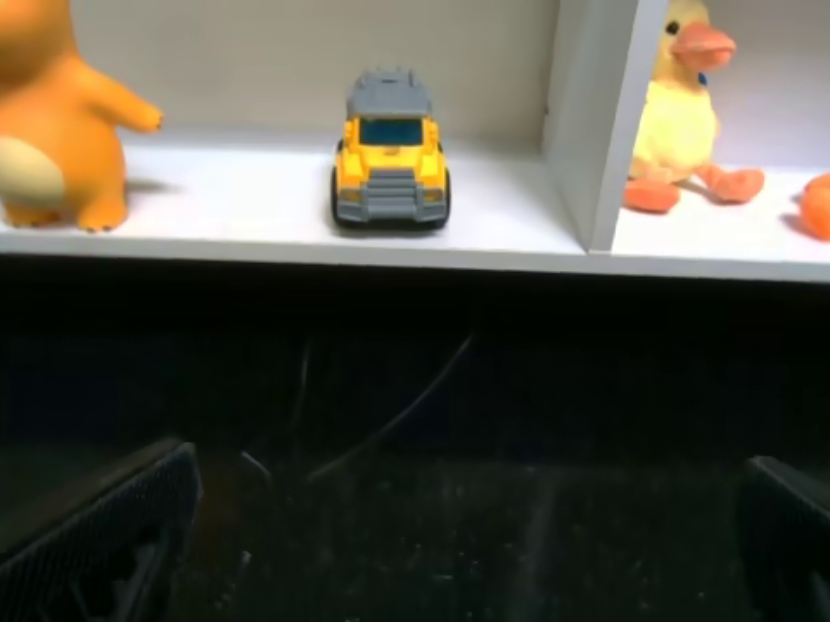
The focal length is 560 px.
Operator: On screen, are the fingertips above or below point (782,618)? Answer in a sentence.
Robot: In the shot, the fingertips are above point (782,618).
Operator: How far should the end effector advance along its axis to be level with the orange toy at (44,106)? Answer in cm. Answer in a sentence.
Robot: Measured along the approach axis, the fingertips are short of the orange toy at (44,106) by 20.5cm.
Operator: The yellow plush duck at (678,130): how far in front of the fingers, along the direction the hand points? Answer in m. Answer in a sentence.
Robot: Along the gripper's pointing direction, the yellow plush duck at (678,130) lies ahead of the fingertips by 0.293m.
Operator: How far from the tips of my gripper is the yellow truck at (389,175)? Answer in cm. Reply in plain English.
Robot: Straight-line range from the fingertips to the yellow truck at (389,175): 21.2cm.
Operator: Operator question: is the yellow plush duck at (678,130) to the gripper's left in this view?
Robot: nope
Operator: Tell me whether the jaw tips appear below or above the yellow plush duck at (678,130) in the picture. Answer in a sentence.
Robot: In the picture, the jaw tips are below the yellow plush duck at (678,130).
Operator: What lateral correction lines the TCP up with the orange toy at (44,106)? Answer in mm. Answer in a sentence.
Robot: Laterally, the orange toy at (44,106) lies away from the gripper tips by 206mm to the left.
